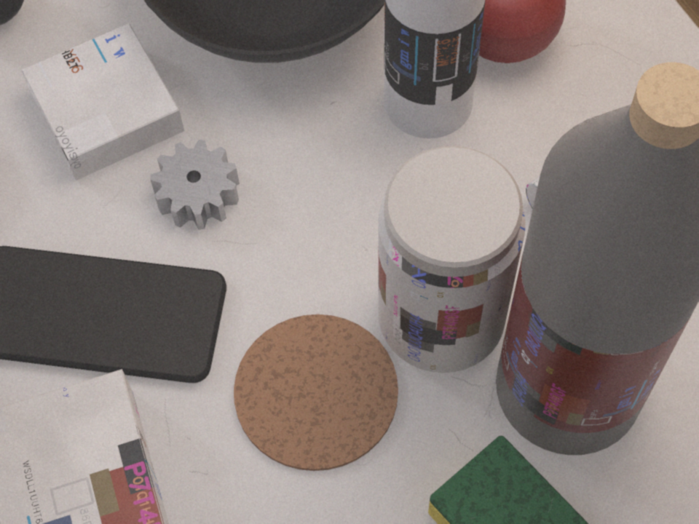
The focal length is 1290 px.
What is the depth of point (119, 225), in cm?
83.2
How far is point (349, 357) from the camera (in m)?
0.783
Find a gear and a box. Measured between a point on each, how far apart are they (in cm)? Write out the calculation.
Gear: at (195, 184), depth ≈ 82.1 cm
Box: at (103, 101), depth ≈ 84.2 cm
Gap across the image ≈ 8.3 cm
Depth gap = 84.2 − 82.1 = 2.1 cm
Straight-line distance = √(gap across the image² + depth gap²) = √(8.3² + 2.1²) = 8.6 cm
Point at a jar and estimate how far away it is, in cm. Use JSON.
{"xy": [448, 257], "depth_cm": 65.5}
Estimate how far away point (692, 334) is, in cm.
79.0
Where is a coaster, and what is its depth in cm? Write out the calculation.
Position in the image: (316, 392)
Edges: (234, 392), (397, 392)
Span in pixels = 397 − 234 = 163 px
Physical span ≈ 9.8 cm
Depth = focal length × physical span ÷ span in pixels = 1290 × 9.8 ÷ 163 = 77.6 cm
